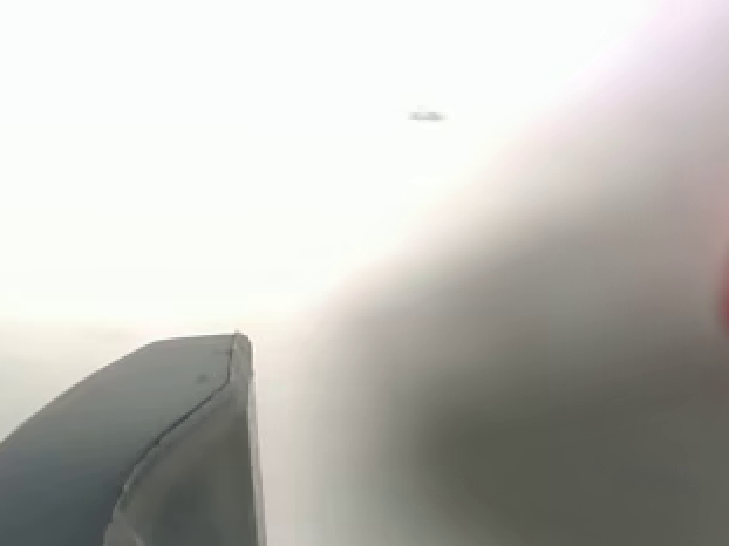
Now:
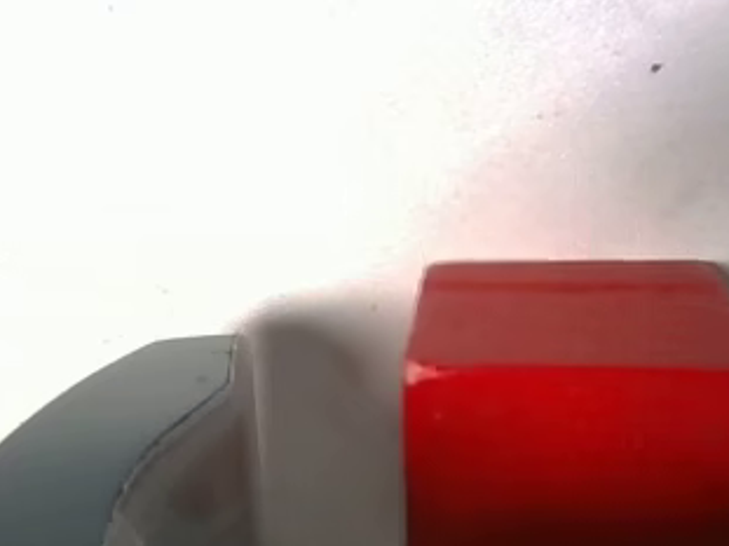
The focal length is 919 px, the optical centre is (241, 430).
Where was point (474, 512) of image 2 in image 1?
out of view
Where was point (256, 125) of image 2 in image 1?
[667, 41]
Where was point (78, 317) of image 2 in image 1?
[484, 170]
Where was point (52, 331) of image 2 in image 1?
[459, 180]
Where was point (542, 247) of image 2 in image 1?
out of view
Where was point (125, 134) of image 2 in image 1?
[567, 37]
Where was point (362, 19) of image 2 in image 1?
out of view
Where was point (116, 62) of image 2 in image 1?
out of view
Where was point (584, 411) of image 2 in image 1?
out of view
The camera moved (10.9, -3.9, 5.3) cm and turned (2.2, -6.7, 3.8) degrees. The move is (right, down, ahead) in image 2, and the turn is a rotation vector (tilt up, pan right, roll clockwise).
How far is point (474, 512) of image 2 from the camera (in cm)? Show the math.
In image 1: out of view, so can't triangulate
Estimated depth: about 11.1 cm
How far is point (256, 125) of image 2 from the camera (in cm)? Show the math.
In image 1: (667, 41)
Lens distortion: small
Without the rotation = (667, 41) rotated by (-2.2, 6.7, -3.8) degrees = (769, 27)
Shift in x = 769 - 256 = 513 px
Pixels from centre = 769 - 241 = 528 px
Depth = (focal length * move right - pixels from centre * move ahead) / shift = (919 * 10.9 - 528 * 5.3) / 513 = (10017.1 - 2798.4) / 513 = 7218.7 / 513 = 14.1 cm
